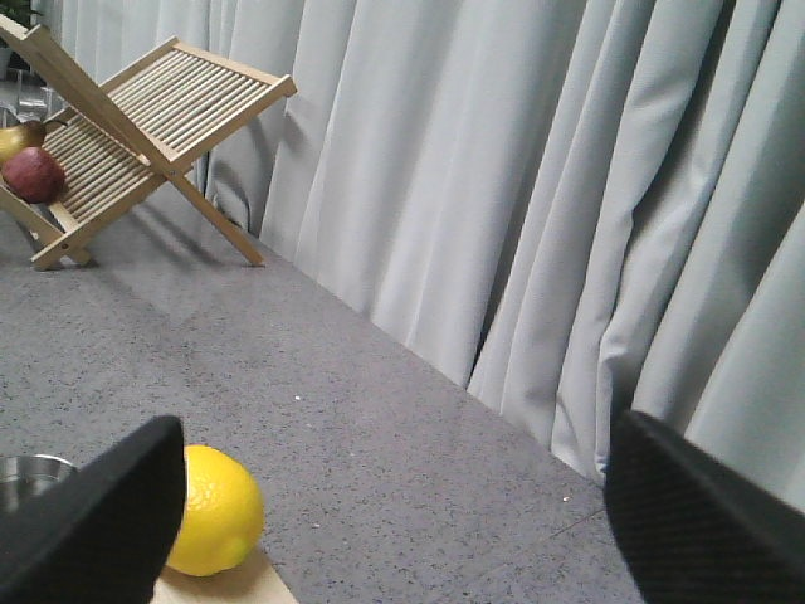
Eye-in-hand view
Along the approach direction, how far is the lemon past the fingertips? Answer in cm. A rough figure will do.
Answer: 18
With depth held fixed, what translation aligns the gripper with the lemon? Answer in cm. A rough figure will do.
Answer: left by 10; down by 17
